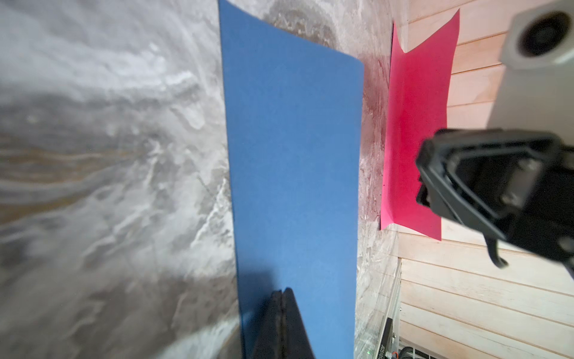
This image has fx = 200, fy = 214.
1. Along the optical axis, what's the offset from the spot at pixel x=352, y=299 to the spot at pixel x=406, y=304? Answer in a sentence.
Behind the spot at pixel x=352, y=299, at a greater camera distance, sits the spot at pixel x=406, y=304, by 44.1 cm.
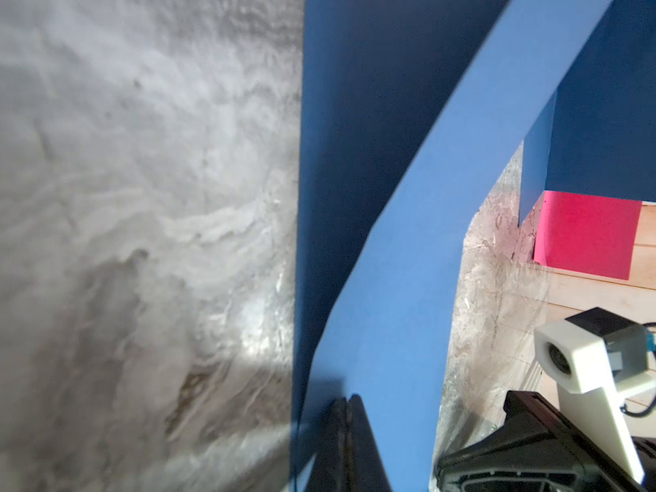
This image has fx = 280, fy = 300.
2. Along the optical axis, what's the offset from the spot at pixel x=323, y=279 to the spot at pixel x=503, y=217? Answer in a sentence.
Behind the spot at pixel x=323, y=279, at a greater camera distance, sits the spot at pixel x=503, y=217, by 11.8 cm.
